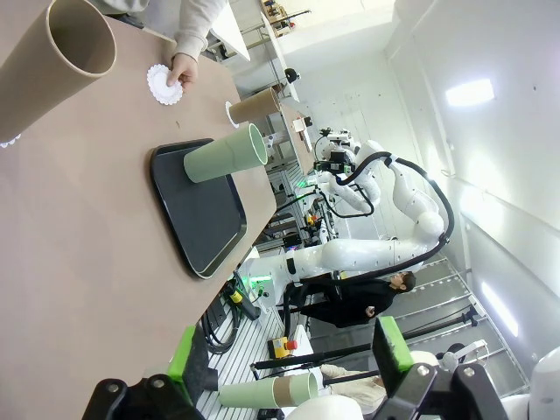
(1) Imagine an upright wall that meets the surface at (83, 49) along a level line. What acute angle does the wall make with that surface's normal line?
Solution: about 87°
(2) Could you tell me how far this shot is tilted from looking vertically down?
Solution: about 76°
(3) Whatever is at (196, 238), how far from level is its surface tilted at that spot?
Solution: about 1°
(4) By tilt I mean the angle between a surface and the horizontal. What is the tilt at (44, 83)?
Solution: about 85°
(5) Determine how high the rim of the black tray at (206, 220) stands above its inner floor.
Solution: about 1.1 centimeters
